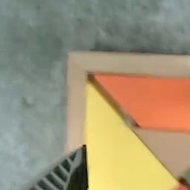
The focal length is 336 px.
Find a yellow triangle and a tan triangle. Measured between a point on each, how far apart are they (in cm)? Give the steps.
Yellow triangle: pixel (115, 169), depth ≈ 17.2 cm
Tan triangle: pixel (179, 149), depth ≈ 16.3 cm
Gap across the image ≈ 3.3 cm
Depth gap = 17.2 - 16.3 = 0.9 cm
Total distance = √(gap across the image² + depth gap²) = √(3.3² + 0.9²) = 3.4 cm
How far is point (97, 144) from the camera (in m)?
0.171
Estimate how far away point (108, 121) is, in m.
0.168
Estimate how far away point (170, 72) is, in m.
0.159
